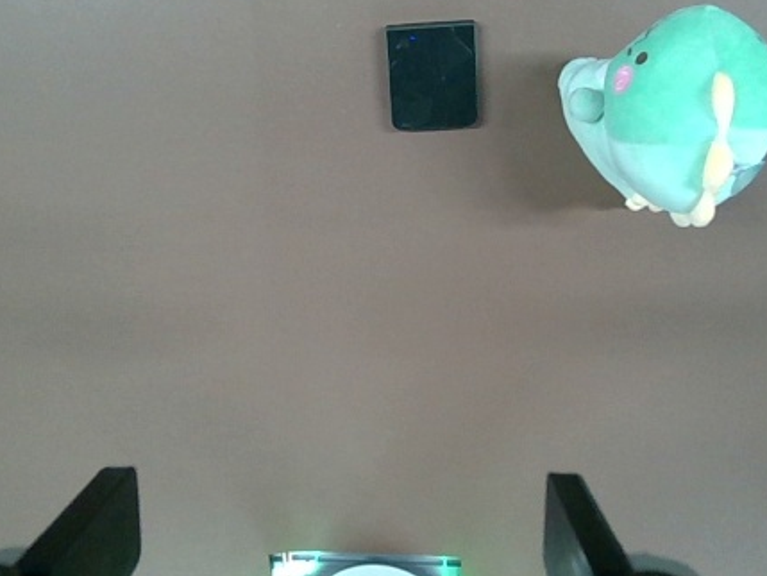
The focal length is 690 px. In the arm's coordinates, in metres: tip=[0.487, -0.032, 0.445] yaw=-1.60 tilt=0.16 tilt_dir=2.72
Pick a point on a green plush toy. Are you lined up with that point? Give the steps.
Green plush toy: at (678, 117)
Going straight down, the gripper lands at: (406, 172)
Error right in the picture: about 0.164 m
Error up in the picture: about 0.061 m
Picture right, in the arm's axes = (cos(yaw), sin(yaw)) = (cos(-1.60), sin(-1.60)) = (-0.029, -1.000)
Picture up, in the arm's axes = (-sin(yaw), cos(yaw)) = (1.000, -0.029)
Move = error right * picture right + error up * picture up = 0.164 * (-0.029, -1.000) + 0.061 * (1.000, -0.029) = (0.056, -0.166) m
Target = tip + move = (0.487, -0.032) + (0.056, -0.166) = (0.543, -0.198) m
Distance to move = sqrt(0.056^2 + (-0.166)^2) = 0.175 m
Lined up (within 0.02 m)? 0.175 >= 0.02, so no
